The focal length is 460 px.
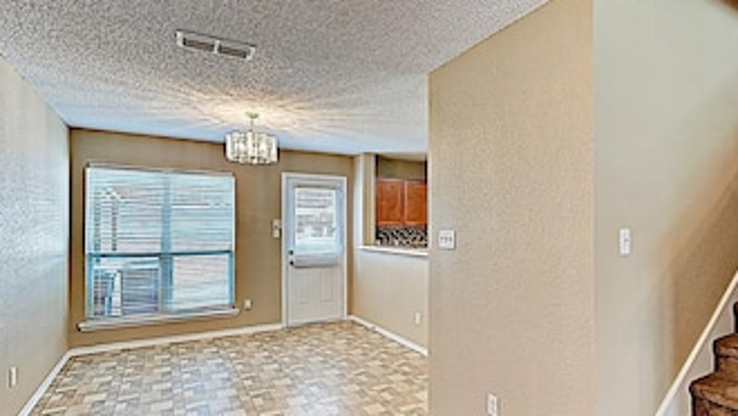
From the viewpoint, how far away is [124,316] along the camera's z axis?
5.05m

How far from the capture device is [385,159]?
627 cm

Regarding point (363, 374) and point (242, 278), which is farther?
point (242, 278)

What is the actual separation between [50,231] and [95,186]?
1.14 meters

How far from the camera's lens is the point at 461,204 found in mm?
2531

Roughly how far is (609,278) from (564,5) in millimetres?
1147

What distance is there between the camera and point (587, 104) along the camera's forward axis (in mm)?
1765

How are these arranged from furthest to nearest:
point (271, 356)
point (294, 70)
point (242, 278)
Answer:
point (242, 278)
point (271, 356)
point (294, 70)

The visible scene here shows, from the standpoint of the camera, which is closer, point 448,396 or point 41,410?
point 448,396

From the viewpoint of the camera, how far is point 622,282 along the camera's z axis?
1.78 metres

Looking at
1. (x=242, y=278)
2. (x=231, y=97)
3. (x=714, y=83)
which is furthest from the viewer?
(x=242, y=278)

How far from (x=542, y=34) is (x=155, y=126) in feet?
12.5

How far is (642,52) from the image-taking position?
1894mm

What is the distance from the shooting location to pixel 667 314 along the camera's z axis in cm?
193

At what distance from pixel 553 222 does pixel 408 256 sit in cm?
296

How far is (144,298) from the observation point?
17.0 feet

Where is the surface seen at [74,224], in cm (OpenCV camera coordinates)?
(-281, 19, 489)

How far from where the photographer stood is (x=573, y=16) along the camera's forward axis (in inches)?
72.6

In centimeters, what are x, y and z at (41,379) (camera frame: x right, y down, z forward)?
(-240, 130, 370)

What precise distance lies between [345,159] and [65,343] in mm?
3492

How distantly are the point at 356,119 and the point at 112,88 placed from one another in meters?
1.81

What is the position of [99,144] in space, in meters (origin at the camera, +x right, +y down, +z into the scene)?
(-2.61, -0.61, 4.98)

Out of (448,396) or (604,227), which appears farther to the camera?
(448,396)
